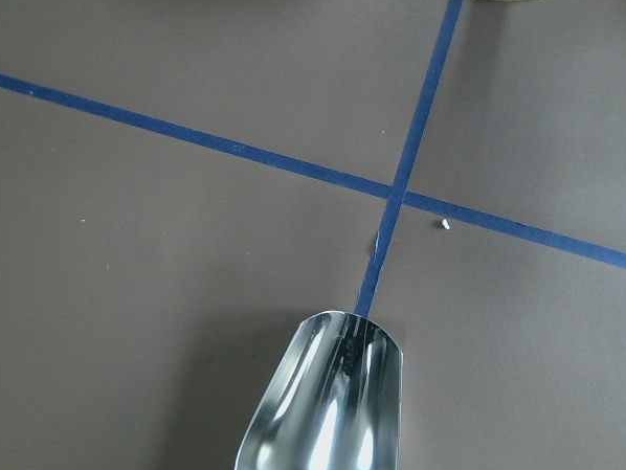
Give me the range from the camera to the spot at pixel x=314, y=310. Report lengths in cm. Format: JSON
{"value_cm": 34.2}
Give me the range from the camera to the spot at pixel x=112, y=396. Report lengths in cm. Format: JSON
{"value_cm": 34.7}
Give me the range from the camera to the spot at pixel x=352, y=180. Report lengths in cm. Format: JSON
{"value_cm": 34.7}
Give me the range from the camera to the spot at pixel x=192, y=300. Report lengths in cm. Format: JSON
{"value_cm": 34.9}
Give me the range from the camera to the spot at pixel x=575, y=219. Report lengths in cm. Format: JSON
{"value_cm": 33.3}
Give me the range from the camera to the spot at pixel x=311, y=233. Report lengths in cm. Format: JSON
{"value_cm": 34.6}
